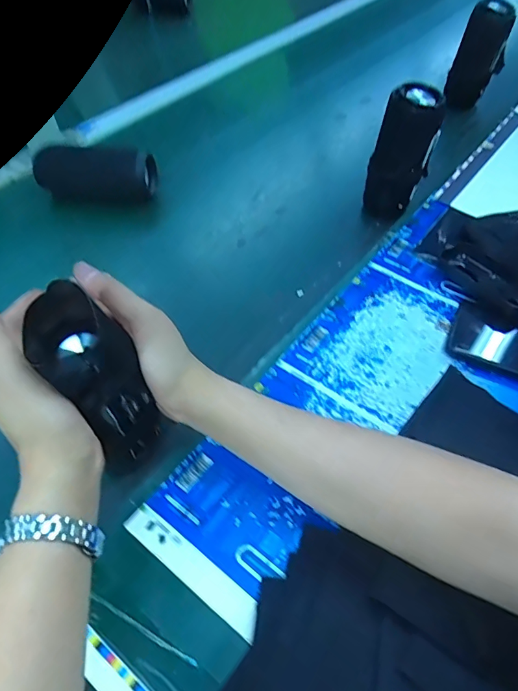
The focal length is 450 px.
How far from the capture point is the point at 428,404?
0.414 metres

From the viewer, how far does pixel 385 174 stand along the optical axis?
1.734 ft

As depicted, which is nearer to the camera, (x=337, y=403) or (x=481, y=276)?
(x=337, y=403)

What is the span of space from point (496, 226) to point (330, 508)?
411mm

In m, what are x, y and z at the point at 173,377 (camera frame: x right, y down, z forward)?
(-0.058, 0.022, 0.307)

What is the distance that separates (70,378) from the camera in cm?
27.1

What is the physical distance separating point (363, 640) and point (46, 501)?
0.205 metres

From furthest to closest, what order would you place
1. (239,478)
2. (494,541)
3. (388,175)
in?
(388,175), (239,478), (494,541)

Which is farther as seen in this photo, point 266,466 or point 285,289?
point 285,289

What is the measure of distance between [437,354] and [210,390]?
247 millimetres

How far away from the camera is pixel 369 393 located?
41.8cm

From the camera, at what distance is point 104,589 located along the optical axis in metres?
0.319

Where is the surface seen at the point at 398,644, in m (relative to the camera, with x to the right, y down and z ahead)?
(0.083, 0.179, 0.271)

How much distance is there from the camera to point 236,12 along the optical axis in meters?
1.163

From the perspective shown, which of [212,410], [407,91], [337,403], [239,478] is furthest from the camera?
[407,91]

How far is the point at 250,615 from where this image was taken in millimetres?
308

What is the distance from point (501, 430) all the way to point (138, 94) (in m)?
1.176

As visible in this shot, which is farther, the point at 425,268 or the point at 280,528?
the point at 425,268

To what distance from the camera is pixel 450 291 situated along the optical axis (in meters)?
0.492

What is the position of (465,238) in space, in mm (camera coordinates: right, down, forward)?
(239, -124, 524)

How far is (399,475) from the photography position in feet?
0.936

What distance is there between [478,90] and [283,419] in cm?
72.3

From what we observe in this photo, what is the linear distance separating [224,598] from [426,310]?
1.106 ft
